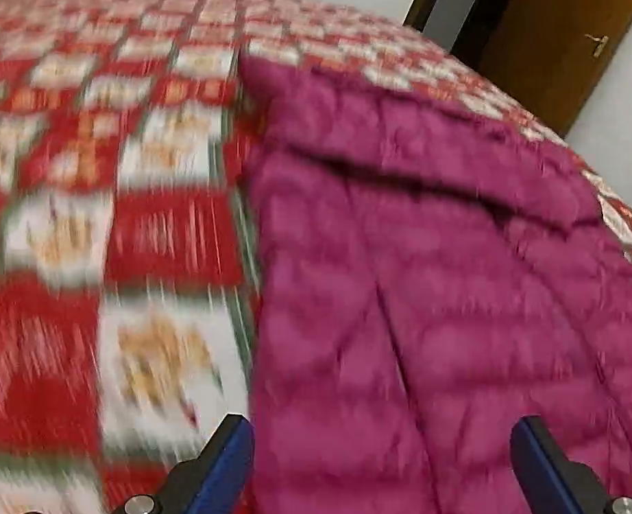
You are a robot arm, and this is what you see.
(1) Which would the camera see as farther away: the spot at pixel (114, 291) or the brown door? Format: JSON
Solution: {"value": "brown door"}
